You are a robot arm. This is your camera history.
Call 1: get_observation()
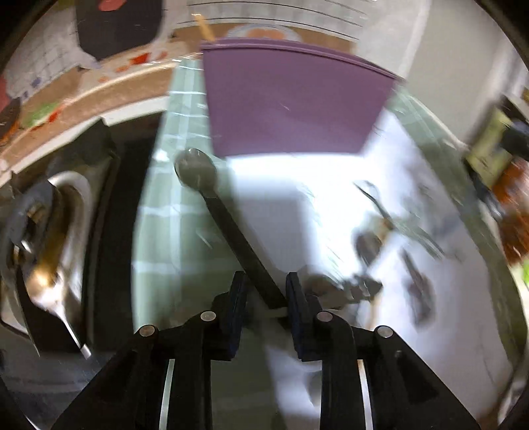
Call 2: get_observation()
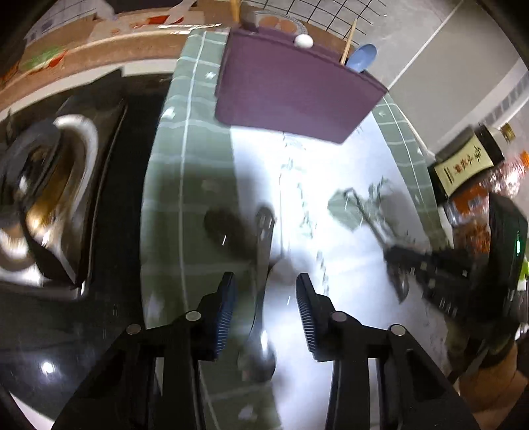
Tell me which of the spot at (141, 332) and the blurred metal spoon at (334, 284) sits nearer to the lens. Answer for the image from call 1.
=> the spot at (141, 332)
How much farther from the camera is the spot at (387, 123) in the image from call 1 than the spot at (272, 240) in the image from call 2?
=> 9.7 centimeters
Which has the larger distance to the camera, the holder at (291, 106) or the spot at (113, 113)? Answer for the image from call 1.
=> the spot at (113, 113)
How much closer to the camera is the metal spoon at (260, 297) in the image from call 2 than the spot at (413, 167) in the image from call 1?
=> 7.2 centimeters
